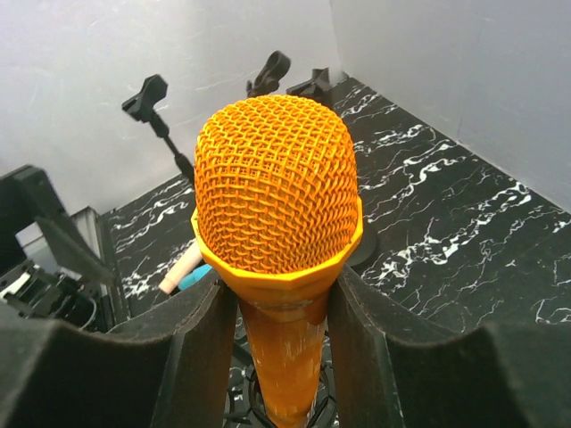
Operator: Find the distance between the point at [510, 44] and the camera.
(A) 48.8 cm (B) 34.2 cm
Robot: (A)
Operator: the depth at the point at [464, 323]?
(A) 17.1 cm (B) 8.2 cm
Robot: (B)
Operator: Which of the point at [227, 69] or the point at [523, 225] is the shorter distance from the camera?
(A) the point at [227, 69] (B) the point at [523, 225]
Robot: (B)
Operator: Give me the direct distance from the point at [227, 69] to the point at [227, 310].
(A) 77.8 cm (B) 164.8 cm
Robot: (A)
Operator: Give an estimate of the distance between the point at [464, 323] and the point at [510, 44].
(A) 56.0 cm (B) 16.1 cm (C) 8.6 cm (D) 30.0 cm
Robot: (A)
